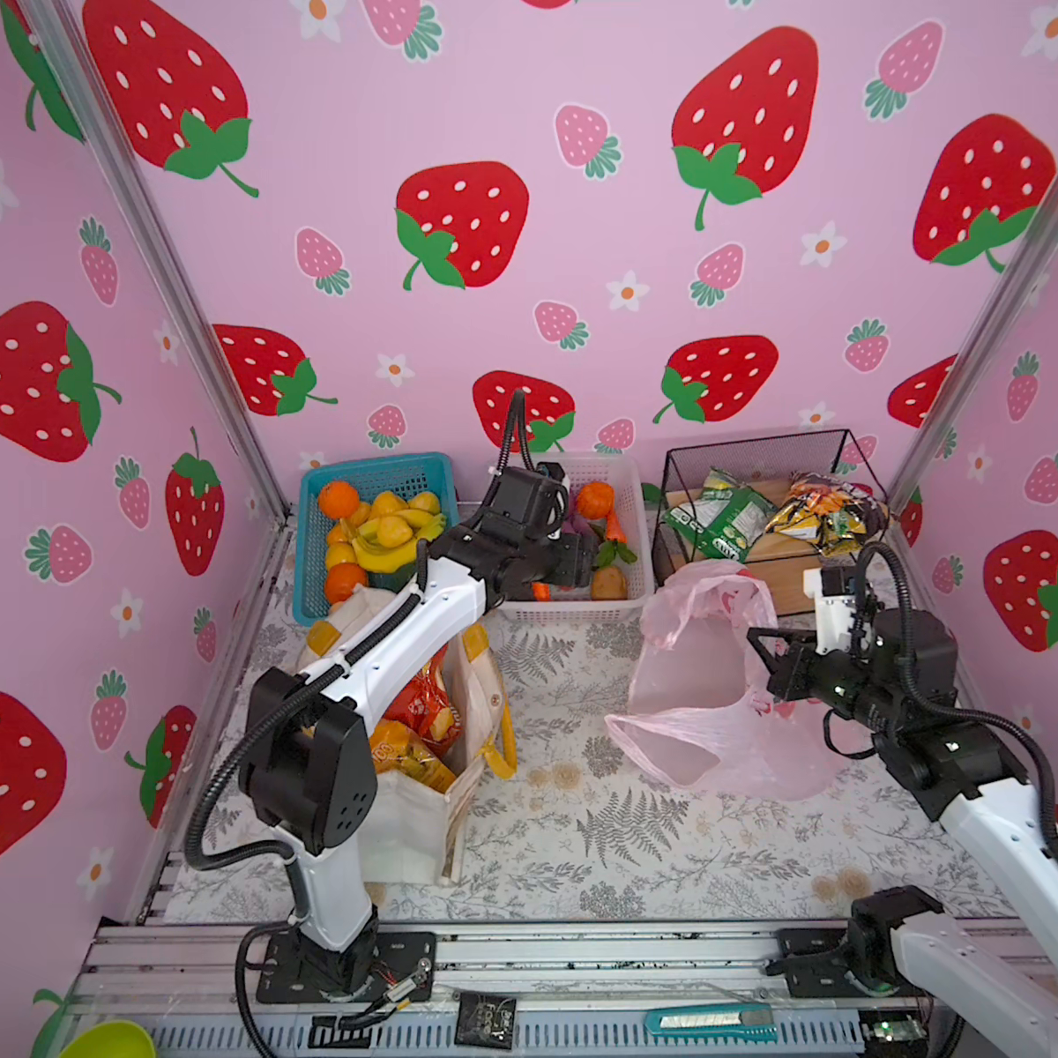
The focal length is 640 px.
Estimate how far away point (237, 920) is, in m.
0.792
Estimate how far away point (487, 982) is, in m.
0.748
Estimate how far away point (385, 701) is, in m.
0.528
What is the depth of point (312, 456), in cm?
119.0
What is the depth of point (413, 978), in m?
0.726
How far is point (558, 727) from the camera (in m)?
0.957
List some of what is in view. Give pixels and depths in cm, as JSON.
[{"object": "colourful snack packet", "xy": [836, 516], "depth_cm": 92.4}, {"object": "green bowl at front edge", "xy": [111, 1033], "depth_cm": 67.3}, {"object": "orange toy tangerine", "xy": [339, 500], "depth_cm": 114.9}, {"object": "orange toy pumpkin", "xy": [596, 500], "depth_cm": 117.0}]
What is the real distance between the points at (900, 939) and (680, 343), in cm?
84.2
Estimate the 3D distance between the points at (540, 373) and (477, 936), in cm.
82.2
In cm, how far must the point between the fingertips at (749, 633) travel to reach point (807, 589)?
10.3
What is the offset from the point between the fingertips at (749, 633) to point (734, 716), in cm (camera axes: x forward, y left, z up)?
-4.9, 3.2, -8.8
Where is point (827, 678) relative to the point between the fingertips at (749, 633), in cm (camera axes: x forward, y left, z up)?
-11.1, -4.5, -3.5
